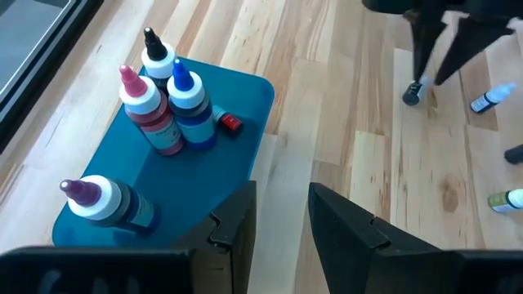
Where does the teal box located at (237, 97) sit, left or right, with respect to the gripper?

left

Determine how far the end effector tips are from the loose red cap located at (231, 122). Give it in cm. A rough figure will do.

18 cm

How far forward, along the gripper's axis, is the teal box located at (237, 97) from the tips of the jaws? Give it in cm. A rough figure will do.

18 cm

